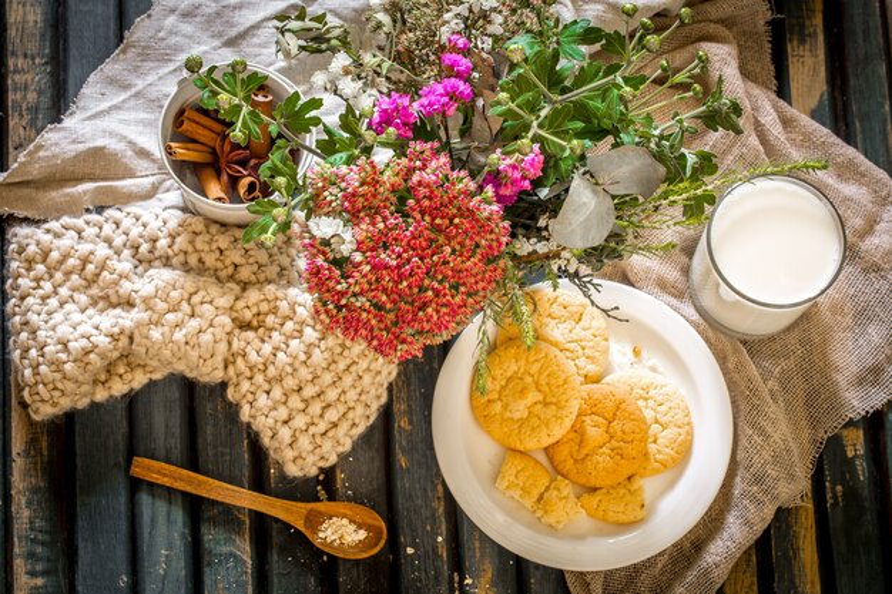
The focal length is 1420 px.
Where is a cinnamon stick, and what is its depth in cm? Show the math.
Pixel: (267, 110)
Endpoints: (260, 158), (262, 87)
Size in the image = √((262 − 260)² + (158 − 87)²) = 71 px
Physical size ≈ 4.4 cm
Depth = focal length × physical size / size in the image = 1420 × 4.4 / 71 = 88.0 cm
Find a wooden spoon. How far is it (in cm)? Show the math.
Pixel: (278, 509)
Endpoints: (130, 466), (384, 540)
Size in the image = √((384 − 130)² + (540 − 466)²) = 265 px
Physical size ≈ 17.3 cm
Depth = focal length × physical size / size in the image = 1420 × 17.3 / 265 = 92.7 cm
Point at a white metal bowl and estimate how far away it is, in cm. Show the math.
Pixel: (187, 171)
Endpoints: (191, 210), (251, 64)
Size in the image = √((251 − 191)² + (210 − 64)²) = 158 px
Physical size ≈ 9.7 cm
Depth = focal length × physical size / size in the image = 1420 × 9.7 / 158 = 87.2 cm
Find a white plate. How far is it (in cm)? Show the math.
Pixel: (663, 489)
Endpoints: (455, 495), (728, 403)
Size in the image = √((728 − 455)² + (495 − 403)²) = 288 px
Physical size ≈ 18.9 cm
Depth = focal length × physical size / size in the image = 1420 × 18.9 / 288 = 93.2 cm
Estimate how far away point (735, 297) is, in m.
0.919
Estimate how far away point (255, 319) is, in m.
0.892
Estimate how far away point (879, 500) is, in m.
0.986
